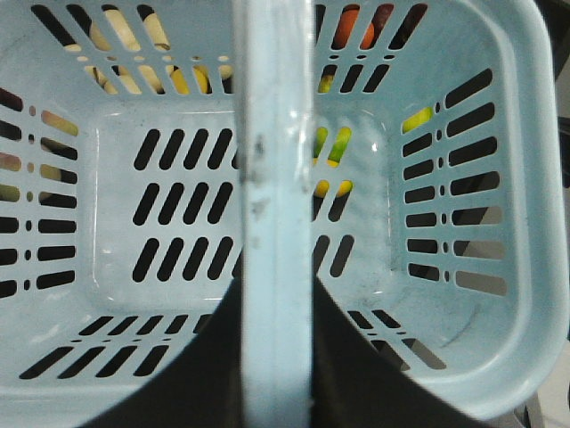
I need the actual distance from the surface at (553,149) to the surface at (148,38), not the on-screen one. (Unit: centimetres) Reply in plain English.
Straight-line distance, the surface at (553,149) to the surface at (148,38): 20.7 centimetres.
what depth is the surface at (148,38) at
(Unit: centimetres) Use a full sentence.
In this image, the depth of the surface at (148,38) is roughly 24.5 centimetres.
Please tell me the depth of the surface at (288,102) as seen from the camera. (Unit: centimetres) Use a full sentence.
Along the camera's viewing axis, the surface at (288,102) is 8.7 centimetres out.
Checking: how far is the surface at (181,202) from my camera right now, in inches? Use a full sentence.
The z-distance from the camera to the surface at (181,202) is 13.0 inches.
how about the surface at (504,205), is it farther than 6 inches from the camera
yes
